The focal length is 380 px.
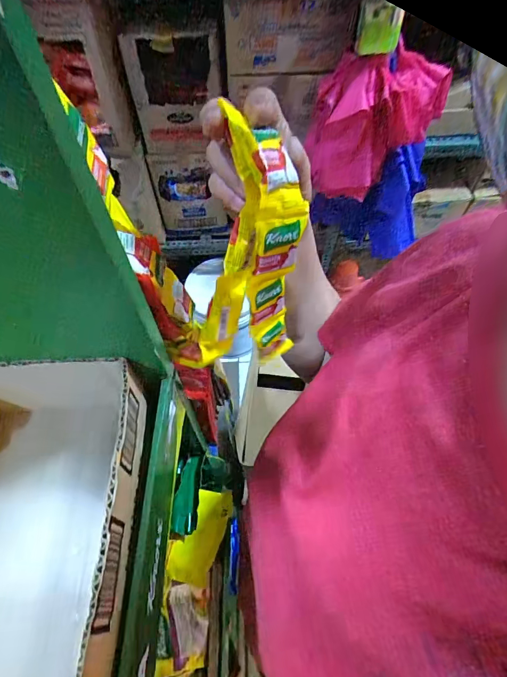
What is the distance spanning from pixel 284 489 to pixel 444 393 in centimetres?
13.2

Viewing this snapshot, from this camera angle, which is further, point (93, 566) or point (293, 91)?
point (293, 91)

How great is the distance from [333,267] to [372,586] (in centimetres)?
116.0

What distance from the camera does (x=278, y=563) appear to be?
257 millimetres

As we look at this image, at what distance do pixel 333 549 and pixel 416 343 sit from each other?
0.458 feet

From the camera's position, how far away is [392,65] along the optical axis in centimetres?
77.5

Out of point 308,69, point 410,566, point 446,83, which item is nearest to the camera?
point 410,566

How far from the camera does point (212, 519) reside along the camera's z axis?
40.0 cm

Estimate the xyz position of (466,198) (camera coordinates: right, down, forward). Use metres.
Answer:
(0.643, -0.424, 1.149)

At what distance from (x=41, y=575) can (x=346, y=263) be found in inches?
47.69

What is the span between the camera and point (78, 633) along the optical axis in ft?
0.75

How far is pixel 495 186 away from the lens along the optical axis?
1.13m

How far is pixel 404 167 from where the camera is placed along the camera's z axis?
0.88m

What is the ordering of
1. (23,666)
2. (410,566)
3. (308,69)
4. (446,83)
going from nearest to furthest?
(410,566) < (23,666) < (446,83) < (308,69)

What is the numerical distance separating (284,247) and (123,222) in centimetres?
11.1

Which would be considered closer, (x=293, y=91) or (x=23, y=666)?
(x=23, y=666)

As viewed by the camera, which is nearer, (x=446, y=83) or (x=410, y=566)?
(x=410, y=566)

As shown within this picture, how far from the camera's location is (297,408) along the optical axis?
0.32 m

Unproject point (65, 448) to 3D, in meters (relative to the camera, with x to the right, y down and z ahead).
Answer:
(-0.143, 0.083, 0.289)

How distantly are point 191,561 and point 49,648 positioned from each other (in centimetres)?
16.4

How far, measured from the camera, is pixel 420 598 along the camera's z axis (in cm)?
19.0

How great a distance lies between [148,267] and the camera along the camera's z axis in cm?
26.2

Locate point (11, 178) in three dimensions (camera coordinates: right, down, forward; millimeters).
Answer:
(-92, -61, 146)
